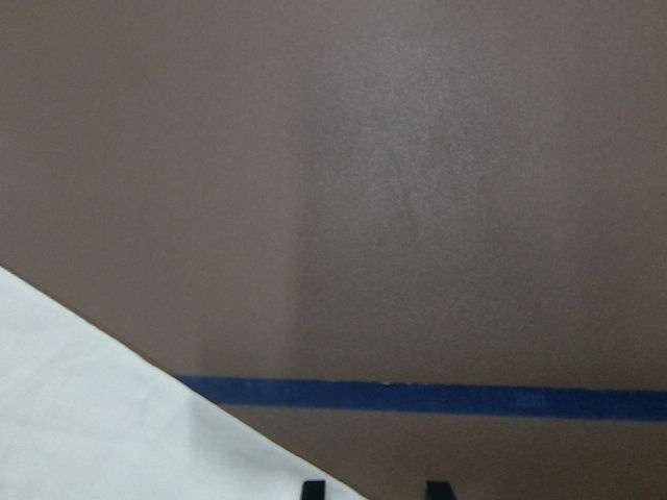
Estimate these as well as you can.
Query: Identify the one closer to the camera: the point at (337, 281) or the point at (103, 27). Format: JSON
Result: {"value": "point at (337, 281)"}
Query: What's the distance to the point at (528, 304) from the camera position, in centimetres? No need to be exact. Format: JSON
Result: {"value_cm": 17}
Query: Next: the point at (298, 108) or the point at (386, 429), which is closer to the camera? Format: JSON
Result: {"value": "point at (386, 429)"}
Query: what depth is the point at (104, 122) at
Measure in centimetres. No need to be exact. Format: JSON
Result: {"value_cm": 22}
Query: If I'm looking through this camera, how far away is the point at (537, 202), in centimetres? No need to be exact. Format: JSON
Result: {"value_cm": 18}
